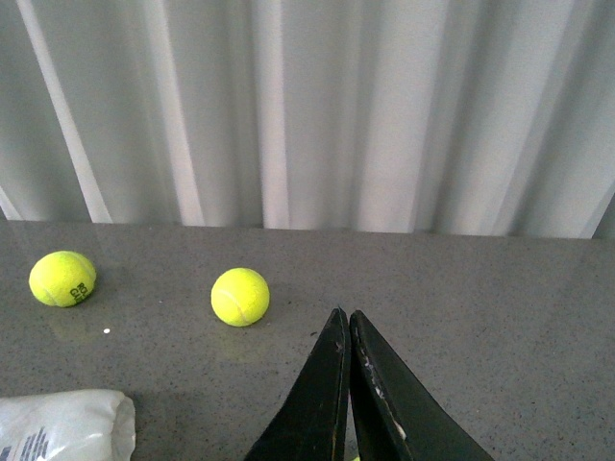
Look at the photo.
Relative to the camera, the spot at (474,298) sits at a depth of 20.3 inches.
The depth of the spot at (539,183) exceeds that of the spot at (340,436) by 22.6 inches.
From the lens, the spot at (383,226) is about 25.9 inches away.
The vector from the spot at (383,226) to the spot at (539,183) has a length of 10.6 inches.
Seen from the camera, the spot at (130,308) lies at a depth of 19.1 inches.
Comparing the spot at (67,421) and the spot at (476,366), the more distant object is the spot at (476,366).
